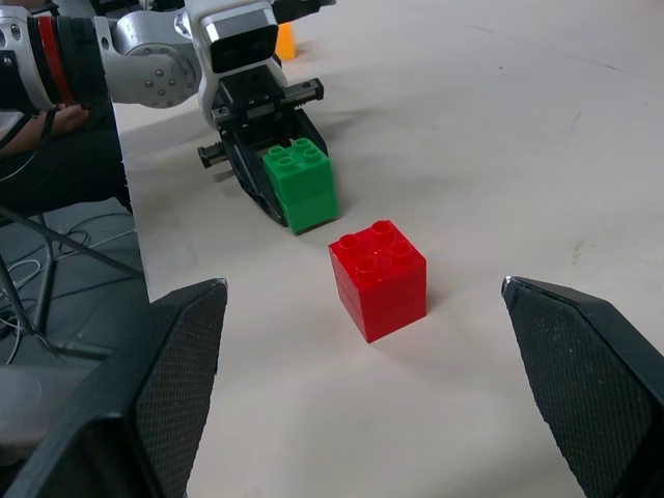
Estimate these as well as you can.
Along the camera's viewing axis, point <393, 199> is 25 centimeters out.
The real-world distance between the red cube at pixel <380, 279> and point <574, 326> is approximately 9 centimeters.
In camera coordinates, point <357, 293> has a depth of 16 centimeters.
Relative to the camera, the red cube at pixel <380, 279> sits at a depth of 16 centimeters.
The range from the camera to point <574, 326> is 7 centimeters.
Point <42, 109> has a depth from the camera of 29 centimeters.
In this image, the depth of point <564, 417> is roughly 8 centimeters.
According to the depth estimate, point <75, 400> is 6 centimeters from the camera.
